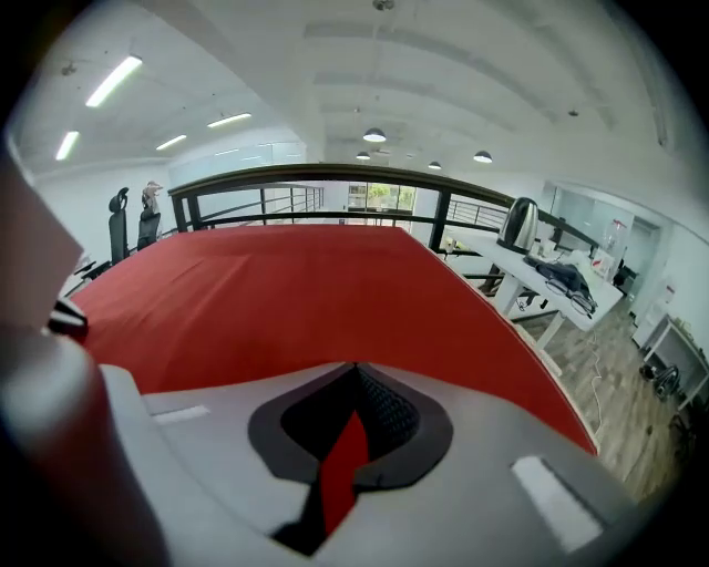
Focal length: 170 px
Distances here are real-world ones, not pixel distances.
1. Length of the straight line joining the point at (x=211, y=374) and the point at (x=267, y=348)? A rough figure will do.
6 centimeters
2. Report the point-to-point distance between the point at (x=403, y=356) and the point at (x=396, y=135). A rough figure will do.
676 centimeters
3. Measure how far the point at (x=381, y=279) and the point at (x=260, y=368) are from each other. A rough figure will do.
23 centimeters
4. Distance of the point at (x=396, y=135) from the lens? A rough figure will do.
452 centimeters
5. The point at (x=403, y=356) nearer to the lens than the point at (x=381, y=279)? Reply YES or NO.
YES
